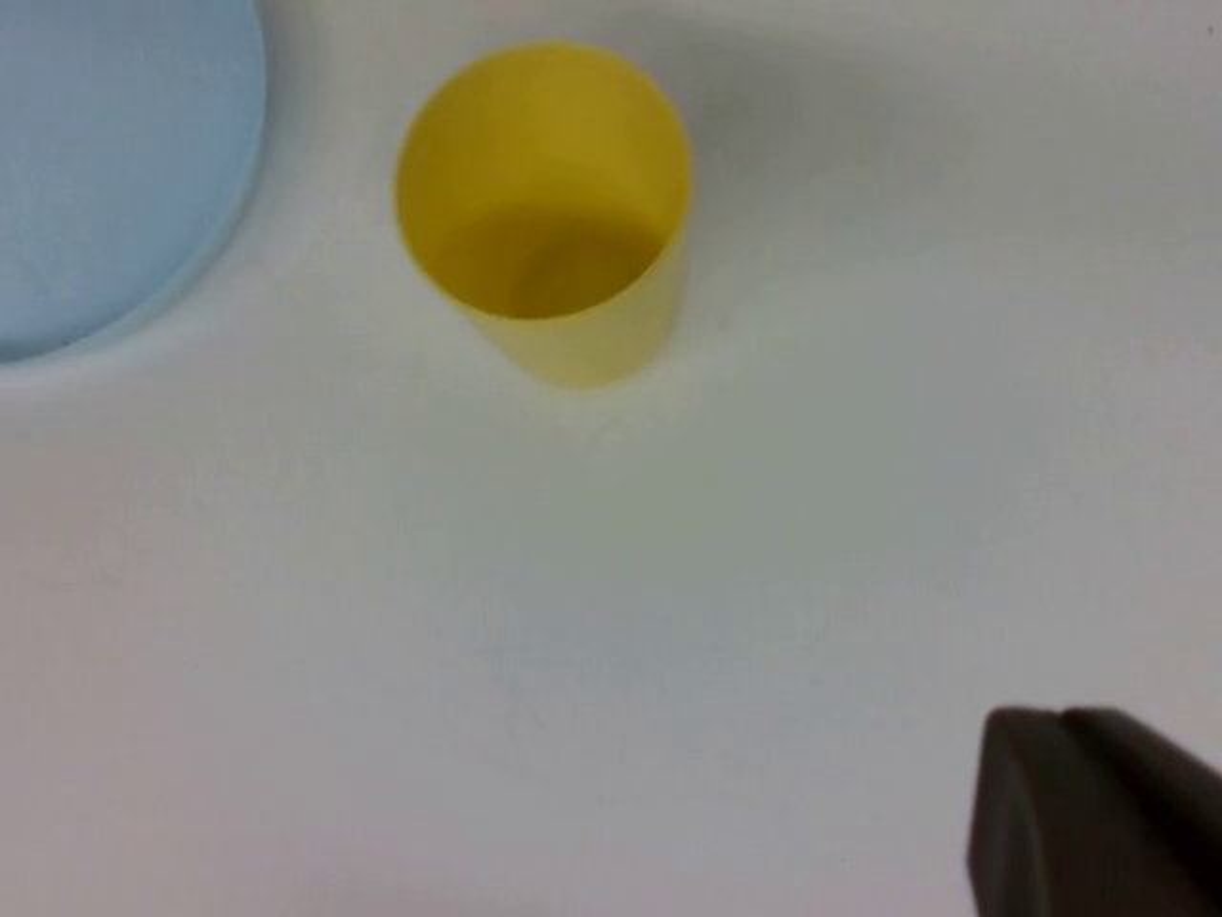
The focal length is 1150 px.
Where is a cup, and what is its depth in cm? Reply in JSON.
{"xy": [543, 201], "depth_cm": 36.8}
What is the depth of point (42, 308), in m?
0.401
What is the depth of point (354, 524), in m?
0.377
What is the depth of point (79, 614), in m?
0.381
